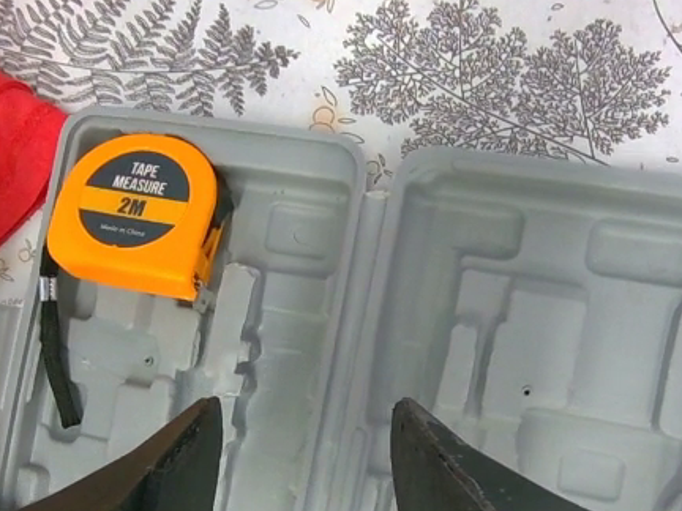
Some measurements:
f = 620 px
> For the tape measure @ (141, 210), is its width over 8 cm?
No.
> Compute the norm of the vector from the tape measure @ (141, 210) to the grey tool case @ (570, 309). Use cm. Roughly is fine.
15
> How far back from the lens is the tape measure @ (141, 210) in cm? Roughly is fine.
21
